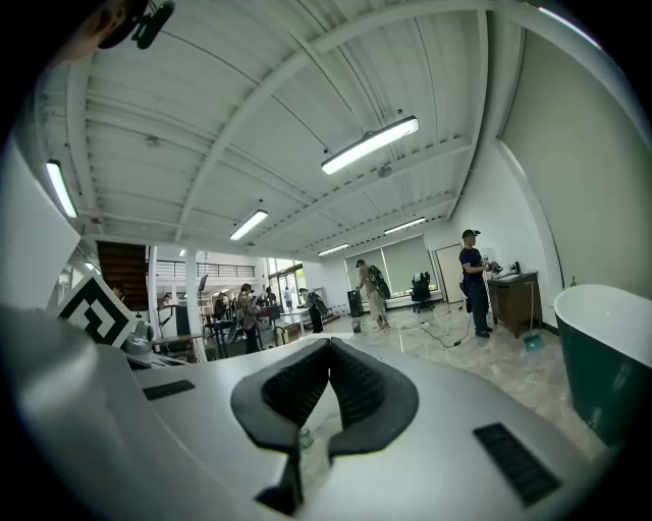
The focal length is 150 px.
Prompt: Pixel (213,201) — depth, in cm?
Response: 215.0

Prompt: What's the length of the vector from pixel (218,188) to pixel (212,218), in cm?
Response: 89.4

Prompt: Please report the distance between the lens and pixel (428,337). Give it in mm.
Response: 2303

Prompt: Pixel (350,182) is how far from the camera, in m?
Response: 2.460

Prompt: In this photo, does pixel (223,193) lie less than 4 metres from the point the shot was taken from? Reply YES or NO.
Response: YES

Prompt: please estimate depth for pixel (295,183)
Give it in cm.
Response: 228.9

